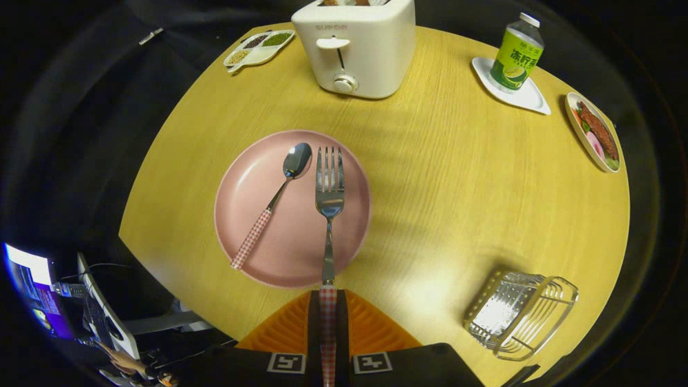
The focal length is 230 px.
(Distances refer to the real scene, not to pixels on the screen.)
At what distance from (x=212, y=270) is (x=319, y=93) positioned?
14.13 inches

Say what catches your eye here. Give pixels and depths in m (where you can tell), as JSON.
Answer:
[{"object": "spoon", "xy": [274, 202], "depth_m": 0.276}, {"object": "fork", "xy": [329, 204]}, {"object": "wire cutlery holder", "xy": [523, 314]}, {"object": "plate", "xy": [243, 211], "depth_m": 0.286}]

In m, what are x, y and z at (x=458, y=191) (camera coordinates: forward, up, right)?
(0.252, 0.005, 0.141)

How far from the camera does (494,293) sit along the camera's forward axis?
7.26 inches

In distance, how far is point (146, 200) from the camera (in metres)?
0.342

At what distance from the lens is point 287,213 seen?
0.276 meters

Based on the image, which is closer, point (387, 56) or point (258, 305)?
point (387, 56)

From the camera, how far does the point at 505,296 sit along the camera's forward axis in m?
0.175

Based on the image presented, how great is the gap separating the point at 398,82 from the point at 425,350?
336 millimetres

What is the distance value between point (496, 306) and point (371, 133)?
11.47 inches

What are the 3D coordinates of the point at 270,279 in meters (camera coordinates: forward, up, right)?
(0.240, -0.117, -0.088)

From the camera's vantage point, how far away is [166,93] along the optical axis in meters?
0.623

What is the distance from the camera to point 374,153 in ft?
0.934

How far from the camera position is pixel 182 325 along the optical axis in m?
0.881

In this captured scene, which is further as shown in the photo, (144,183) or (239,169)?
(144,183)

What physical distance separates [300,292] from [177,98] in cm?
100.1

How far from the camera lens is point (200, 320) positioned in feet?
3.263

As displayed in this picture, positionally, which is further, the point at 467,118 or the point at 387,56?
the point at 467,118
